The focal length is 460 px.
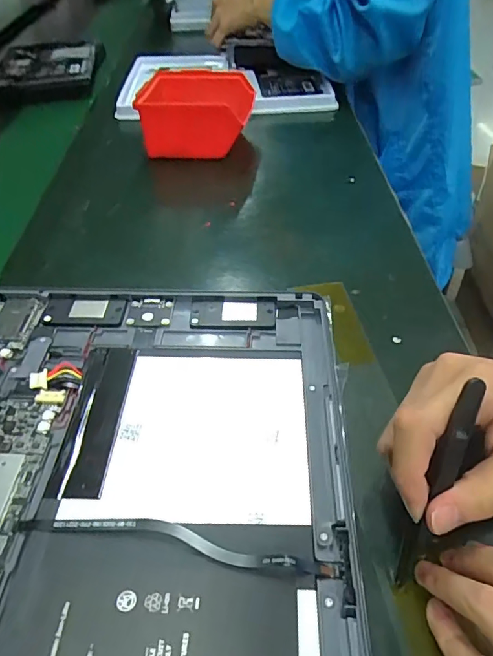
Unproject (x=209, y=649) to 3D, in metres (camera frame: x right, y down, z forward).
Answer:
(-0.010, 0.088, 0.120)

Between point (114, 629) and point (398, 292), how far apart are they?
45.0cm

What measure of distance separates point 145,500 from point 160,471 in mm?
12

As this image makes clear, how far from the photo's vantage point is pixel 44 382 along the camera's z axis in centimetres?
19.0

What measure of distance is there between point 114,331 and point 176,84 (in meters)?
0.580

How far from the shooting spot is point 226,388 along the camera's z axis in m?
0.189

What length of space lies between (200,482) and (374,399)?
18.4 cm

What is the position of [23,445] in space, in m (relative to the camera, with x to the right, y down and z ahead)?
(-0.083, 0.044, 0.170)

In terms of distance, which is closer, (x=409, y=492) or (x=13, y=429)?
(x=13, y=429)

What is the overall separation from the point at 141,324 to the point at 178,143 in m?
0.442

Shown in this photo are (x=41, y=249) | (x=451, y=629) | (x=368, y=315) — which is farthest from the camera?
(x=41, y=249)

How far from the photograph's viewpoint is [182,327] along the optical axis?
21.6cm

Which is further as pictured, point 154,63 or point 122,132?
point 154,63

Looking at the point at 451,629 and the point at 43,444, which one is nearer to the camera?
the point at 43,444

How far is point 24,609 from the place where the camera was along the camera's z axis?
0.421 ft

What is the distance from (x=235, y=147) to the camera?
24.17 inches

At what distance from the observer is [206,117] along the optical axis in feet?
1.864

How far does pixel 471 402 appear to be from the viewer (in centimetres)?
19.7

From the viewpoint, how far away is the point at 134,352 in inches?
7.95

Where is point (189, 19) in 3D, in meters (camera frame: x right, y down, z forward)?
(-0.140, -0.755, 1.194)

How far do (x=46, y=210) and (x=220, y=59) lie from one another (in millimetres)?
603

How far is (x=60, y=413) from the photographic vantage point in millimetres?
181

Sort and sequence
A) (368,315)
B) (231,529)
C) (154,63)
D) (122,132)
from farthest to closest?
(154,63), (122,132), (368,315), (231,529)
